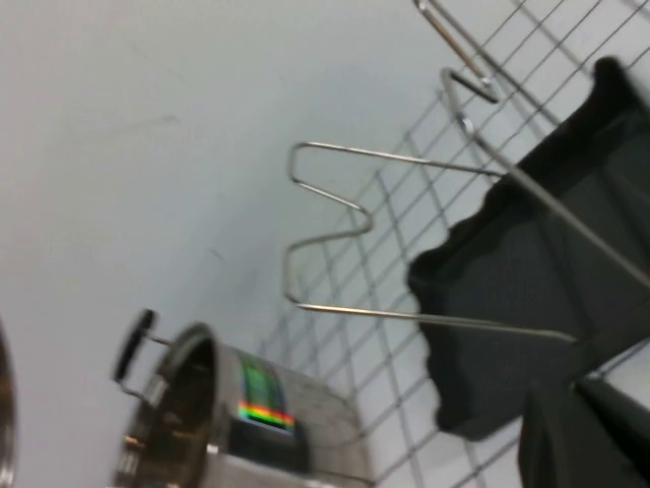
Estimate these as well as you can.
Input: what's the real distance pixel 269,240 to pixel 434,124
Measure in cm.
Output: Around 20.5cm.
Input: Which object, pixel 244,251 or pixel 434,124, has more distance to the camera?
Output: Pixel 244,251.
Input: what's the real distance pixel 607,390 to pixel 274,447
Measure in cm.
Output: Around 29.7cm.
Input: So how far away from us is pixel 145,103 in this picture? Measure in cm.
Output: Around 52.1cm.
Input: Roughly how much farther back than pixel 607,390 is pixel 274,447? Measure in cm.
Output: Around 27.1cm.
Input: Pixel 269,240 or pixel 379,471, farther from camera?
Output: Pixel 269,240.
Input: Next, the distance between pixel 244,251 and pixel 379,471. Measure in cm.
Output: Around 29.4cm.
